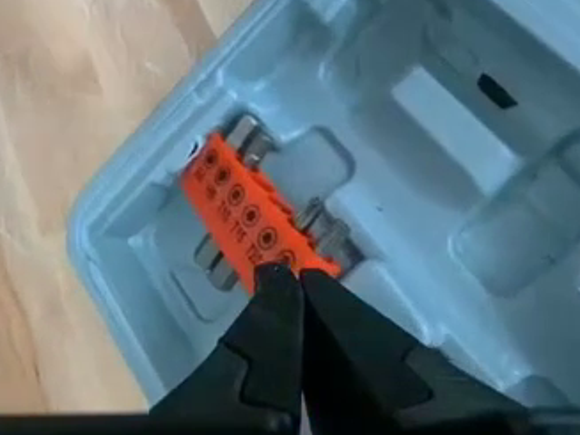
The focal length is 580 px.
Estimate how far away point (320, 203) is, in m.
0.137
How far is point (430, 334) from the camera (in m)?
0.119
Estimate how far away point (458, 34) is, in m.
0.133
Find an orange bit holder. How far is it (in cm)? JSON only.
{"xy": [245, 212], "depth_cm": 13.6}
